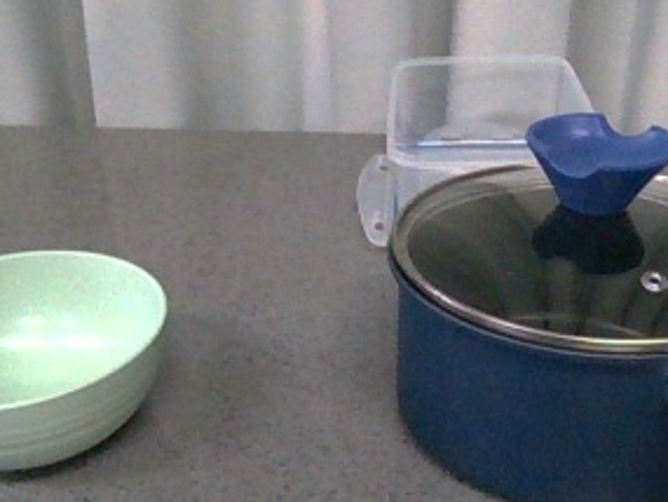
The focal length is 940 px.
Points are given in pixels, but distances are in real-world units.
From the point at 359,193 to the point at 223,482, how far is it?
29.7cm

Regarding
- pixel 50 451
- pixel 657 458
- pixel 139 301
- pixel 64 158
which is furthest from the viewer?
pixel 64 158

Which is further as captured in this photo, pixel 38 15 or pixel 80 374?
pixel 38 15

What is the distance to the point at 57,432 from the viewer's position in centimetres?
37.5

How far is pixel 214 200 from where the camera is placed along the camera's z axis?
2.175 feet

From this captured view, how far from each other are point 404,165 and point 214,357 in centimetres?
15.3

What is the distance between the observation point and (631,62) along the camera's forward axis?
0.77 metres

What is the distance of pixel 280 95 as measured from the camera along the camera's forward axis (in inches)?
31.34

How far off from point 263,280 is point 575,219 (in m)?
0.23

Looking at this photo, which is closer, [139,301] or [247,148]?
[139,301]

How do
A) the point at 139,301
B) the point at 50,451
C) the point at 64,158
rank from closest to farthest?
the point at 50,451 < the point at 139,301 < the point at 64,158

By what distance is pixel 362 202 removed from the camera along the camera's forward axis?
0.64 m

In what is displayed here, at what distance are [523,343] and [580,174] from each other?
0.07 meters

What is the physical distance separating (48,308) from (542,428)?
25.6cm

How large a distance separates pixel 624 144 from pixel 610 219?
30 millimetres

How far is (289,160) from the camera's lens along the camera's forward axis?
0.73m

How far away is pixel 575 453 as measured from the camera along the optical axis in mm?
353

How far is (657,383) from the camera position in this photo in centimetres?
33.2

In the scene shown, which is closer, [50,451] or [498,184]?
[50,451]

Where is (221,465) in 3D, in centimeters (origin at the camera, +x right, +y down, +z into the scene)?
(-4.9, 9.5, 40.7)

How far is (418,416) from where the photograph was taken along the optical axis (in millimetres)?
406

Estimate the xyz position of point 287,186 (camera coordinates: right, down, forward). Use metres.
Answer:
(-0.034, -0.046, 0.686)

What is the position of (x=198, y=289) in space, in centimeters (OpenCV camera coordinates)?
(-7.9, 2.3, 55.0)
